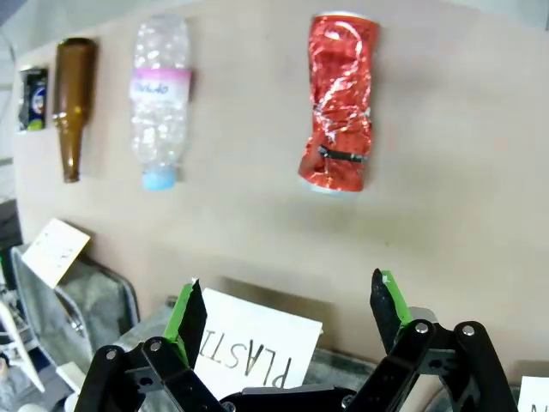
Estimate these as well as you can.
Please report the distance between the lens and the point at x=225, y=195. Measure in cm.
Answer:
30
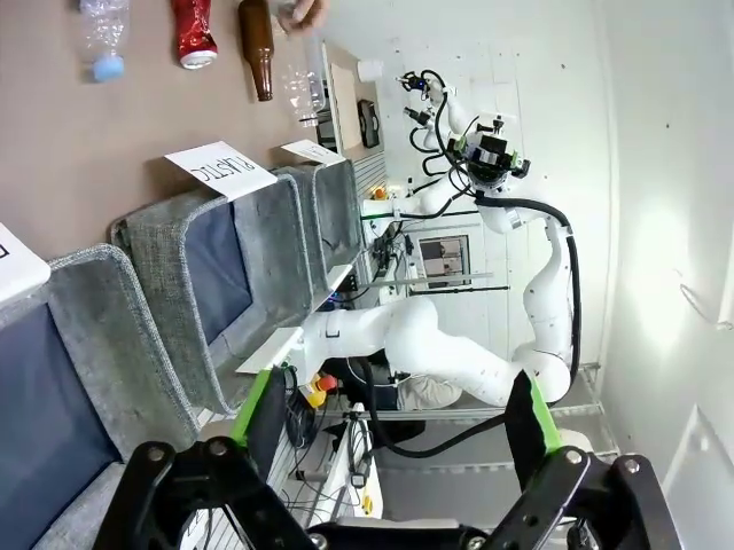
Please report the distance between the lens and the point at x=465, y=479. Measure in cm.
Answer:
343
